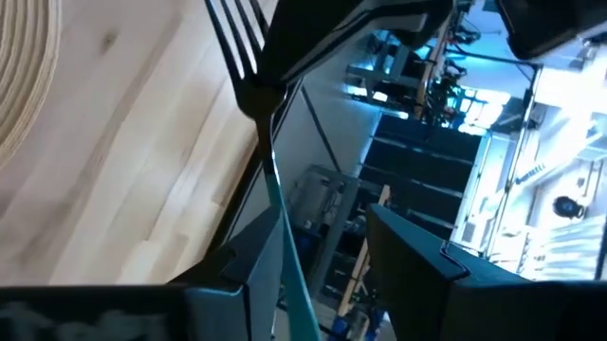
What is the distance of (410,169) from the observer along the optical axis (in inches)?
167.21

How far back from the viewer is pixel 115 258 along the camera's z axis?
0.32 metres

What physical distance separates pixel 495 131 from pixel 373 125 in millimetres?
1586

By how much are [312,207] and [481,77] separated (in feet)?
8.50

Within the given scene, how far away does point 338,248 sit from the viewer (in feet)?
10.16

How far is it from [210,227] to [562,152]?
164.14 inches

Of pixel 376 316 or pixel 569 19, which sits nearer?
pixel 569 19

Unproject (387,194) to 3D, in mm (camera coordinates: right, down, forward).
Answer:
(802, 239, 2894)

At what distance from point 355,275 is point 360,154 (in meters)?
2.22

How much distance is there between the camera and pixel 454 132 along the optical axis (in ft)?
13.61

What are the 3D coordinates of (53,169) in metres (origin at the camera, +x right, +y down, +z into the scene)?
(-0.194, 0.000, 0.240)

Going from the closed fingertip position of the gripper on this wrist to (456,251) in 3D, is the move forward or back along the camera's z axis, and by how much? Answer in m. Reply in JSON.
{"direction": "back", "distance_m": 0.036}

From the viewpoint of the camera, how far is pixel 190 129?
359 mm

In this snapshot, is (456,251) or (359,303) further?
(359,303)

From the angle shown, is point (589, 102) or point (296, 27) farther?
point (589, 102)

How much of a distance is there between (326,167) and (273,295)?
3681 mm

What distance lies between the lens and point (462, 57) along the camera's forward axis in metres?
3.72

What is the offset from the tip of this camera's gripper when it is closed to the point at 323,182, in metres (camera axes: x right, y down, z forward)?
(0.253, 0.138, 3.564)

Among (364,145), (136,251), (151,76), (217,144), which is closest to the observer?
(151,76)

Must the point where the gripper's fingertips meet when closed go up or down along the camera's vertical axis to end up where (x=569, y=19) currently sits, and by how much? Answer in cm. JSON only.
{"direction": "up", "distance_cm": 7.3}

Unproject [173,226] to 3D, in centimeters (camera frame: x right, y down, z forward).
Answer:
(-16.0, 7.2, 38.4)

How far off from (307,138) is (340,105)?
80.6 cm

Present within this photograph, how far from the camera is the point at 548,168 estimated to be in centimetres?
350.4

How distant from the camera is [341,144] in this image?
406.6 cm

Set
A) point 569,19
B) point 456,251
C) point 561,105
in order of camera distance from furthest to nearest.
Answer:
point 561,105
point 569,19
point 456,251

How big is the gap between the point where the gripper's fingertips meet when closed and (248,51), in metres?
0.09

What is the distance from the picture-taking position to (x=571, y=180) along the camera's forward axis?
3.41m
